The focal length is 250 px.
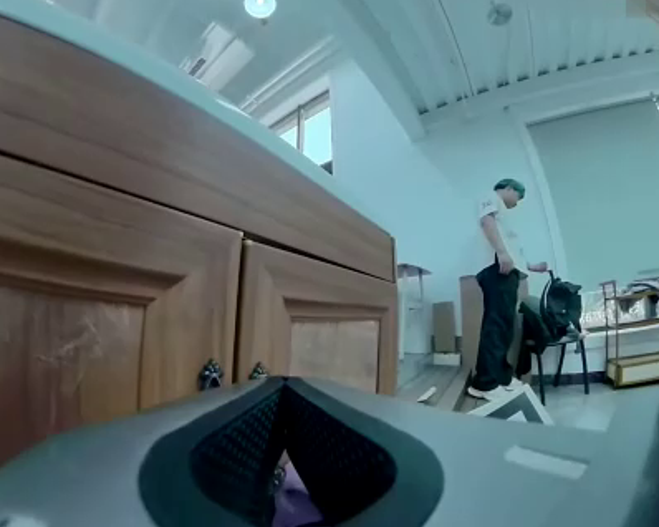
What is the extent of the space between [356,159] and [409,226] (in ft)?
3.982

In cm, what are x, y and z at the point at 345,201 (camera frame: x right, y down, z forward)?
(1.9, -7.1, 28.2)

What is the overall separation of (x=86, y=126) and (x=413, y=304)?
8.057 ft

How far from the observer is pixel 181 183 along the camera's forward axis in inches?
4.70

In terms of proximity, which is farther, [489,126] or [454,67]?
[489,126]

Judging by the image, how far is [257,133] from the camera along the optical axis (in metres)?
0.175

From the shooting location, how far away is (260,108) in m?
4.690

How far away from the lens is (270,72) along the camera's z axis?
3931 millimetres

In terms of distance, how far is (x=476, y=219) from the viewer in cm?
238.7

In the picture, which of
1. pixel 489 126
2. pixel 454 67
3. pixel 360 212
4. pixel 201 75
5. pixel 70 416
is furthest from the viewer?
pixel 201 75

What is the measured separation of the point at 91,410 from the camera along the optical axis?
7.4 cm

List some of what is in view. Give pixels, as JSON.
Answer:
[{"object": "person", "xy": [500, 284]}]

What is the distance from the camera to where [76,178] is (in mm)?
73

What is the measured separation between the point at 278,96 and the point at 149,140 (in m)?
5.472

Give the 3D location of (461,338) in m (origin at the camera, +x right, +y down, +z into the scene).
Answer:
(1.221, 0.687, 2.204)

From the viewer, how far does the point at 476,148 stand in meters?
2.451

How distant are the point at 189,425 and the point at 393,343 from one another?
0.331 metres

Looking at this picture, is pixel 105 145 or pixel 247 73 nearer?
pixel 105 145
